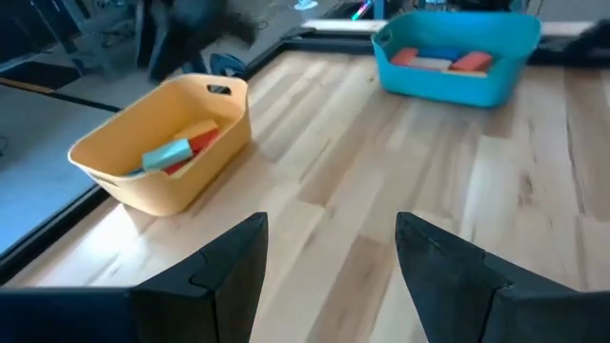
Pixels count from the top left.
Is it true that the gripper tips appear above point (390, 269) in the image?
Yes
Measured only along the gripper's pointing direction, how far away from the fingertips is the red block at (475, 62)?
About 0.379 m
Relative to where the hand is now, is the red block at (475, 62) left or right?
Right
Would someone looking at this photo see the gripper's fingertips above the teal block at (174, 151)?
No
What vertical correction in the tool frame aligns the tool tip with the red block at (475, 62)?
Up 0.056 m
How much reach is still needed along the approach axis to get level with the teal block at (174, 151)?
About 0.289 m
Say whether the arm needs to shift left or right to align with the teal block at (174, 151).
Left
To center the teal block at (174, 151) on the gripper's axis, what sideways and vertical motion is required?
Left 0.183 m, then down 0.054 m
